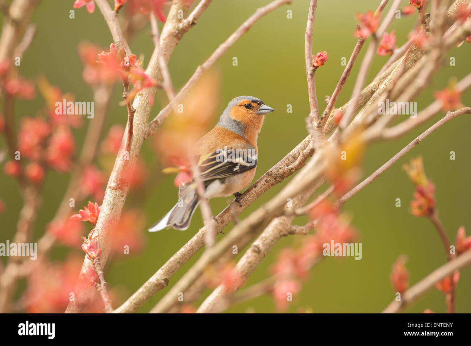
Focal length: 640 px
Give me the width of the bird, please.
(A) 117 millimeters
(B) 53 millimeters

(B) 53 millimeters

